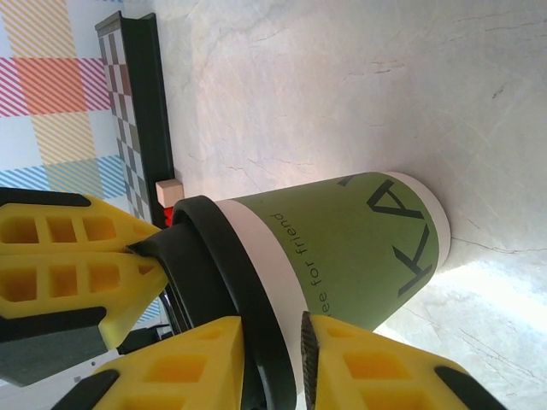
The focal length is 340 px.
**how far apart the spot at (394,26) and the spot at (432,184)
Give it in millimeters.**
78 mm

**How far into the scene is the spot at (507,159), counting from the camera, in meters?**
0.133 m

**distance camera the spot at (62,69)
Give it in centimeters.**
55.2 cm

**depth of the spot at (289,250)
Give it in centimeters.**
11.0 cm

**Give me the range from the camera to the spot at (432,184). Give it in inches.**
6.4 in

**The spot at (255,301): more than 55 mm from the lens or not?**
yep

